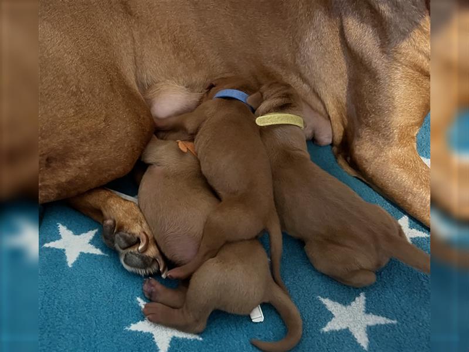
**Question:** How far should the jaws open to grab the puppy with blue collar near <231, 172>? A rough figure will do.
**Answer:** approx. 6 cm

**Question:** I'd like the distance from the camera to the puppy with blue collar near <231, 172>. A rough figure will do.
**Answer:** approx. 69 cm

